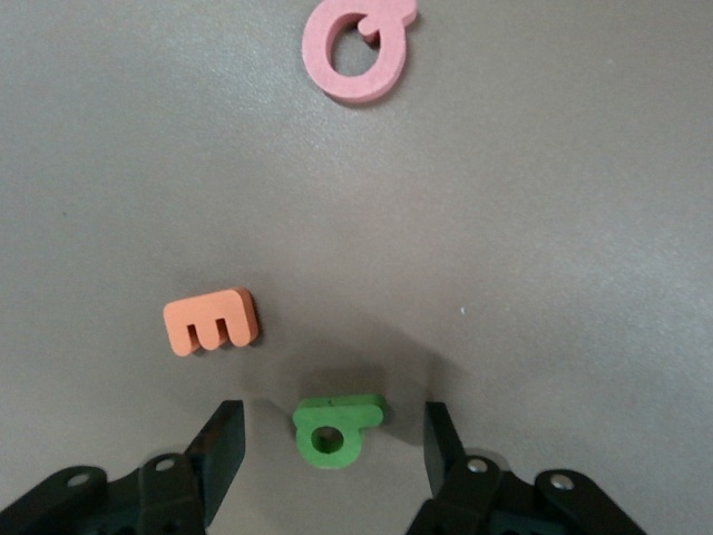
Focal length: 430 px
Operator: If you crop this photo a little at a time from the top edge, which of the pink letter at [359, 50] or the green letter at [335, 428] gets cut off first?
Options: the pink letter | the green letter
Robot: the pink letter
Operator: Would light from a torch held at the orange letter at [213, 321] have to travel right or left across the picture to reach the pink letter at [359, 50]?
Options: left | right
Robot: right
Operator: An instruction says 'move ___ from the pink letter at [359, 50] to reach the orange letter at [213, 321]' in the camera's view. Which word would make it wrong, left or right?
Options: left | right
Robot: right
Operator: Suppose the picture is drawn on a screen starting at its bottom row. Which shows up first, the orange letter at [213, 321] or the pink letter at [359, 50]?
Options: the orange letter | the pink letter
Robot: the orange letter
